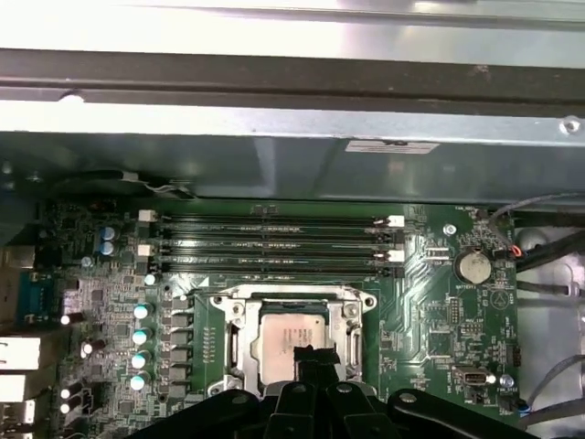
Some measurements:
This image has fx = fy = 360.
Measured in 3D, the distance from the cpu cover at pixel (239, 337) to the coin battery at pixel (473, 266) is fifteen centimetres.
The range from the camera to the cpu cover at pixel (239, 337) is twenty-two centimetres.
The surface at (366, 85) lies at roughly eight centimetres from the camera.
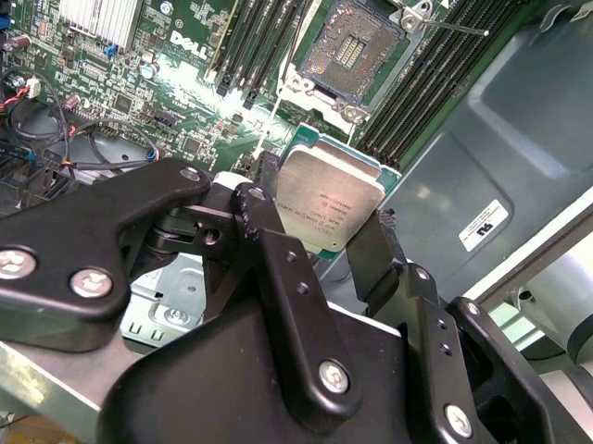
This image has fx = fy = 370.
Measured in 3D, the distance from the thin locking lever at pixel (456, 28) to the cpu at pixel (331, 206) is fourteen centimetres.
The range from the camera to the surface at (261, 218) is ten centimetres.
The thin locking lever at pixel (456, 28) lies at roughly twenty centimetres from the camera.
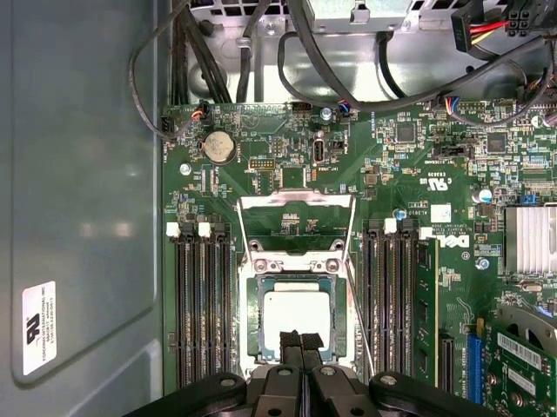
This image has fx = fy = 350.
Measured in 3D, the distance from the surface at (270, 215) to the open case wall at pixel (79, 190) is eleven centimetres.
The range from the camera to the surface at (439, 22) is twenty-four centimetres.
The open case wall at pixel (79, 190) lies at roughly fifteen centimetres from the camera.
